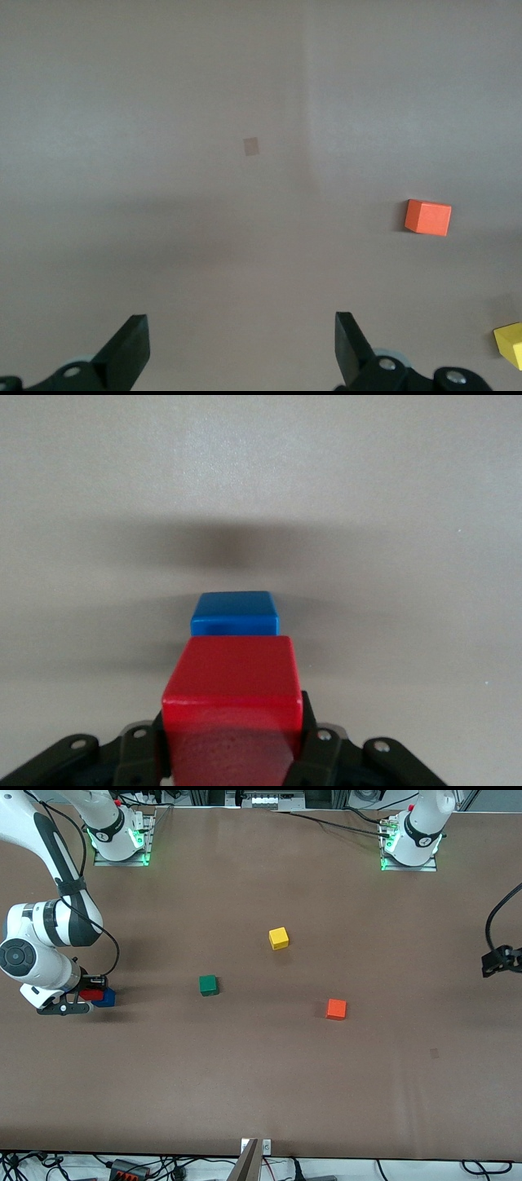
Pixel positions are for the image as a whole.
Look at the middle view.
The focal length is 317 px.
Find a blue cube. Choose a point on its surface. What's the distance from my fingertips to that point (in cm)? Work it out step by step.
Where the fingertips would meet: at (242, 706), depth ≈ 16.4 cm
Blue cube: at (234, 613), depth ≈ 18.1 cm
Forward = object depth - fingertip depth = 18.1 - 16.4 = 1.7 cm
Right of the fingertips ≈ -0.6 cm
Down from the fingertips ≈ -4.7 cm
Straight-line distance = sqrt(forward^2 + right^2 + down^2) = sqrt(1.7^2 + (-0.6)^2 + (-4.7)^2) = 5.0 cm
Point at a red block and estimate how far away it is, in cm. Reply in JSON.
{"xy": [231, 698], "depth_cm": 11.1}
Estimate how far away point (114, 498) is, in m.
0.20
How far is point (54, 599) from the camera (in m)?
0.21
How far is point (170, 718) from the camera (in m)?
0.11
